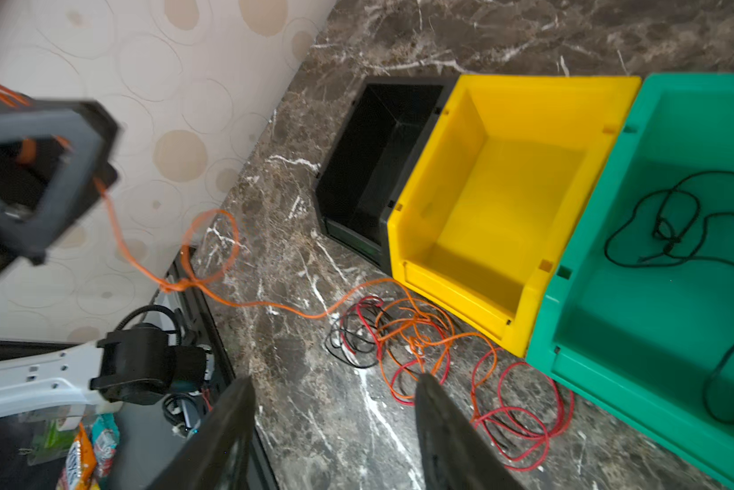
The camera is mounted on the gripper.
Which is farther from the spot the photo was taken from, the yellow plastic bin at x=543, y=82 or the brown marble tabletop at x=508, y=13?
the brown marble tabletop
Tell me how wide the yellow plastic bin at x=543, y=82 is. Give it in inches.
4.7 inches
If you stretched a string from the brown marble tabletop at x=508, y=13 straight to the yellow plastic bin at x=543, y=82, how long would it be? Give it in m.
0.190 metres
